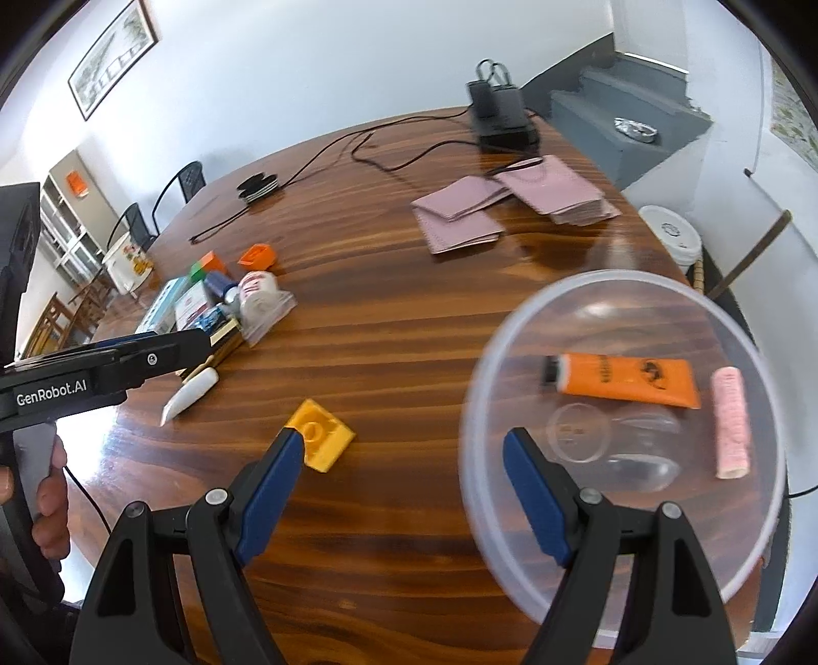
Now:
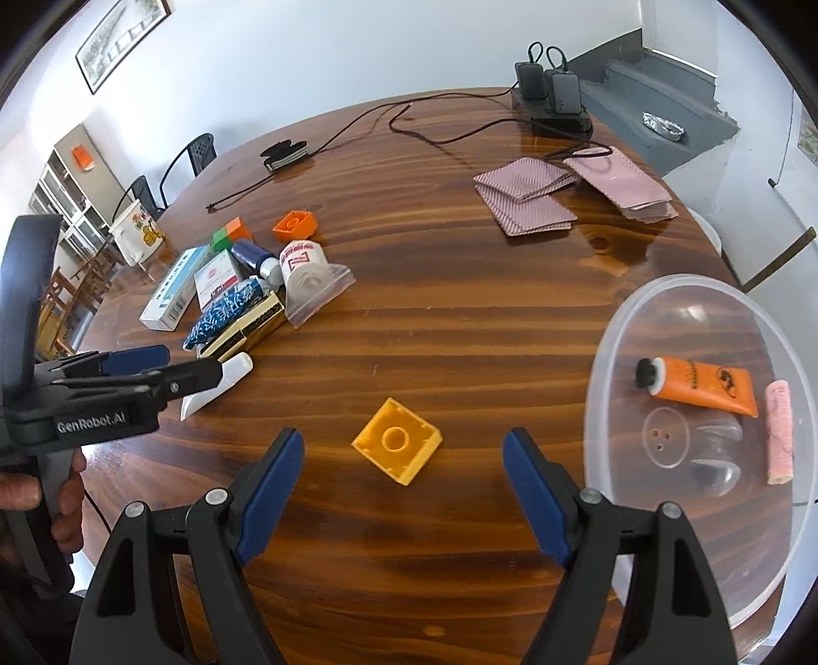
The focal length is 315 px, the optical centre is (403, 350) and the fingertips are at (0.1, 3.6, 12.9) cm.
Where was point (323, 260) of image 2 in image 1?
[273, 288]
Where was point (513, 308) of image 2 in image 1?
[430, 319]
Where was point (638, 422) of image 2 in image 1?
[544, 418]
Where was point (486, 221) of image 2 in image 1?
[420, 241]
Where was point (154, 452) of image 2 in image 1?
[141, 455]
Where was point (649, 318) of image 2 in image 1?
[557, 317]
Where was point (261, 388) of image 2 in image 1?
[225, 397]
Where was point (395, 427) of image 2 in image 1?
[312, 422]
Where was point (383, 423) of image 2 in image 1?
[304, 419]
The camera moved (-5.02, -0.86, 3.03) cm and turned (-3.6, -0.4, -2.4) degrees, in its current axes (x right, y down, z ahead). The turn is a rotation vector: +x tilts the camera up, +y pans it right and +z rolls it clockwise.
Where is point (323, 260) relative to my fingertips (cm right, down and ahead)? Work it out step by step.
Same point in image 1: (273, 288)
Lens distortion: too large to triangulate
Depth by eye: about 22.2 cm
Right of the camera: about -5.9 cm
Down from the camera: about -6.6 cm
From the fingertips = (right, down, depth) - fingertips = (-5.9, -6.6, 22.2) - (0.1, 3.6, 12.9) = (-6.0, -10.2, 9.3) cm
If I closed now, would that point be between the fingertips? no
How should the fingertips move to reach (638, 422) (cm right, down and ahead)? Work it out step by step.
Same point in image 1: (544, 418)
Lens distortion: too large to triangulate
Depth by eye: about 13.9 cm
Right of the camera: about 13.4 cm
Down from the camera: about 4.1 cm
From the fingertips = (right, down, depth) - fingertips = (13.4, 4.1, 13.9) - (0.1, 3.6, 12.9) = (13.3, 0.5, 1.0) cm
If I closed now, would that point be between the fingertips? no
